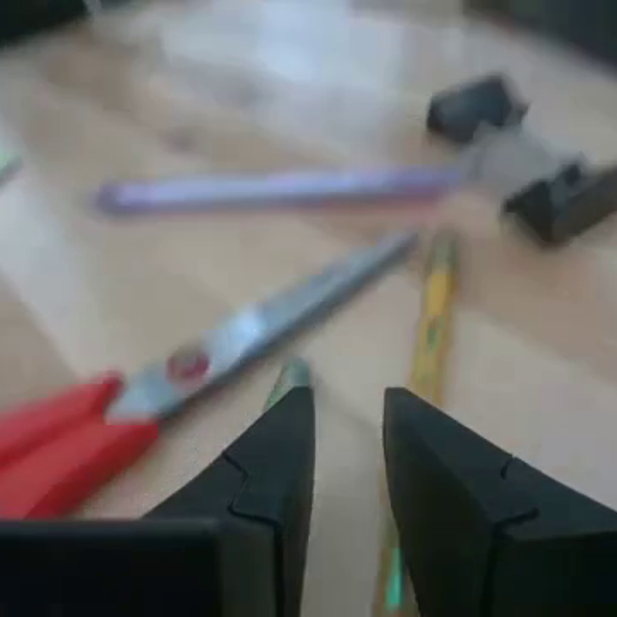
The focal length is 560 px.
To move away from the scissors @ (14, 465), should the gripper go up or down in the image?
up

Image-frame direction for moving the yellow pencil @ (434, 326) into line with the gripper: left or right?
left

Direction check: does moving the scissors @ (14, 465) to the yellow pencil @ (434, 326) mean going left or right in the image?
right

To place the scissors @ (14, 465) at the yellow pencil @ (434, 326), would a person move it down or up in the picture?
up

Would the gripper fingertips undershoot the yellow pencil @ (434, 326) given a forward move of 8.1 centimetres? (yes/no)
no

